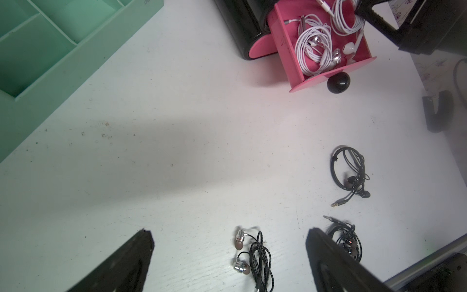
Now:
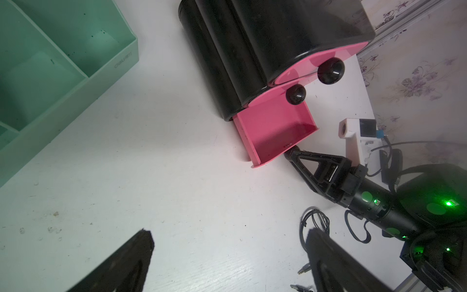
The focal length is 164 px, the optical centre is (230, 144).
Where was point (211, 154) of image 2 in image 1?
[234, 87]
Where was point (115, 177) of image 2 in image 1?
[150, 100]
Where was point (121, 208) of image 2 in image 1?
[157, 125]
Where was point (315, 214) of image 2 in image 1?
[347, 151]
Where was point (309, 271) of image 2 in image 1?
[343, 205]
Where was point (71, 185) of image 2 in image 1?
[117, 103]
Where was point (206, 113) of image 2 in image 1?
[227, 51]
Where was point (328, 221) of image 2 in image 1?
[362, 159]
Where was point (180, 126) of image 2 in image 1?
[204, 61]
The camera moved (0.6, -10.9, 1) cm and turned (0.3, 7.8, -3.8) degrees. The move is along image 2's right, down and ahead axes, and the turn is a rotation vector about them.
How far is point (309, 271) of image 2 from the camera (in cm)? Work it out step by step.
In image 1: (343, 205)
Lens distortion: small, but non-square pixels can throw off triangulation
Depth ≈ 31.6 cm
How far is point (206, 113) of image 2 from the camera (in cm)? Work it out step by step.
In image 1: (227, 51)
Lens distortion: small, but non-square pixels can throw off triangulation
Depth ≈ 29.1 cm
